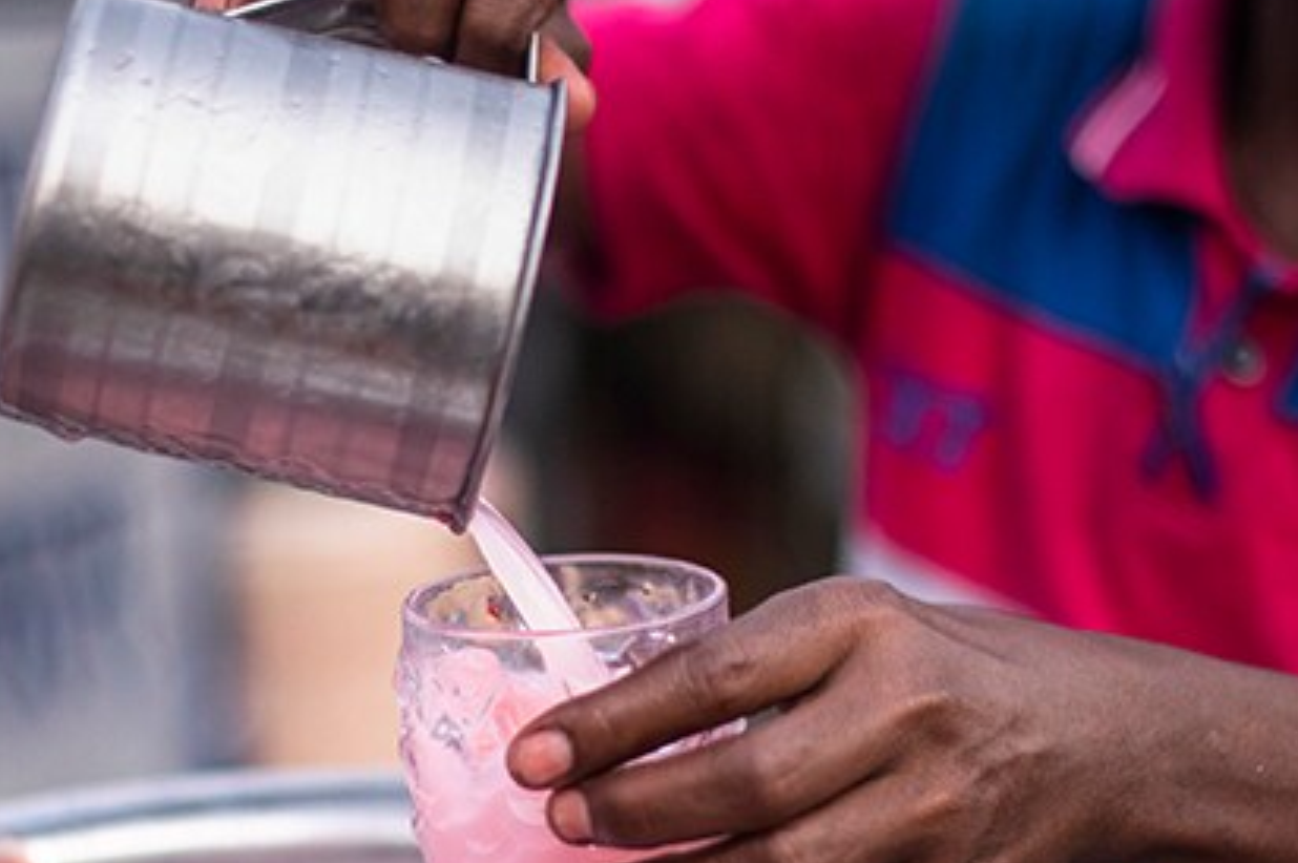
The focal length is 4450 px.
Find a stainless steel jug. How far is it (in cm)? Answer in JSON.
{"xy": [275, 247], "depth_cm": 105.4}
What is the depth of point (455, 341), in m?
1.058
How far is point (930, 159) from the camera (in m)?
1.606
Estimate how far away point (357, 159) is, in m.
1.059
